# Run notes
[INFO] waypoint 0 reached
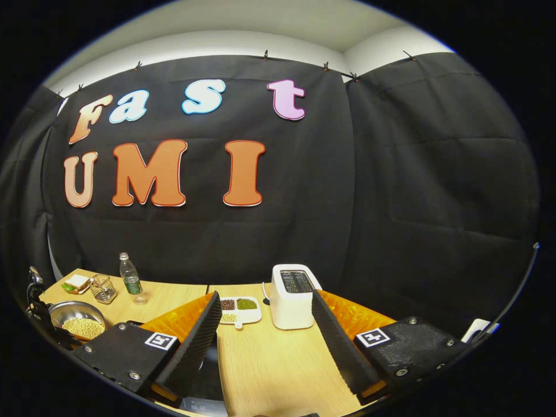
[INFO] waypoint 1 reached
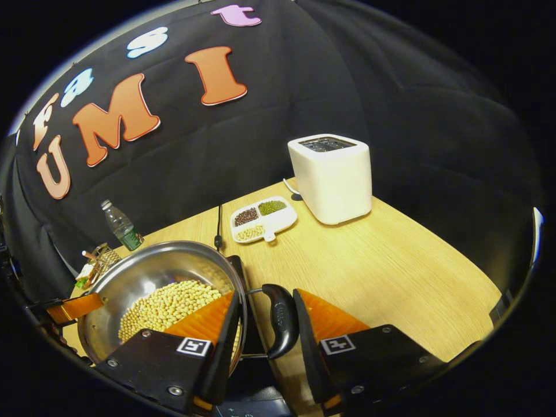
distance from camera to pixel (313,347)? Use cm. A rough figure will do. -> about 6 centimeters
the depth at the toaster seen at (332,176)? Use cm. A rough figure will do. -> about 30 centimeters
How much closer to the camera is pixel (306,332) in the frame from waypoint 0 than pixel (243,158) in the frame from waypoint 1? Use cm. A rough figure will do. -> 25 centimeters
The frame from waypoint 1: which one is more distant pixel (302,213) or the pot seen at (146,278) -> pixel (302,213)
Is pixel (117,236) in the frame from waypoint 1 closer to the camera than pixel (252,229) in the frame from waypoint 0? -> yes
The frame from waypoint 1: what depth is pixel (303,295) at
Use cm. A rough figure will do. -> about 13 centimeters
